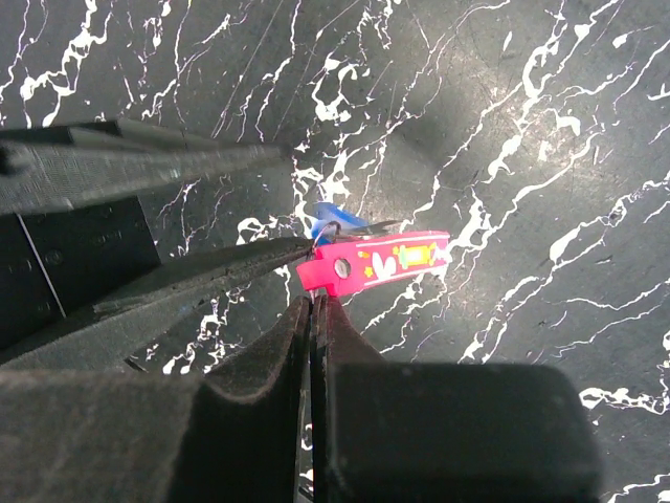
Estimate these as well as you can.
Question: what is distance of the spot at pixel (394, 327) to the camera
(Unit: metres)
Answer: The camera is separated from the spot at pixel (394, 327) by 0.326 metres.

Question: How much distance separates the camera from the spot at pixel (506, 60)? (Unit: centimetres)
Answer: In camera coordinates, the spot at pixel (506, 60) has a depth of 24.5 centimetres.

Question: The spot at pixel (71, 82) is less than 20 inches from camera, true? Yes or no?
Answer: Yes

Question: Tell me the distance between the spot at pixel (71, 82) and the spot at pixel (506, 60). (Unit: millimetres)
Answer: The Euclidean distance from the spot at pixel (71, 82) to the spot at pixel (506, 60) measures 321 millimetres.

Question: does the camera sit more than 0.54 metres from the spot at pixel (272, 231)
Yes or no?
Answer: No

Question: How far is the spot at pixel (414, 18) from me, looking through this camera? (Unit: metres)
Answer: Along the camera's viewing axis, the spot at pixel (414, 18) is 0.249 metres out.

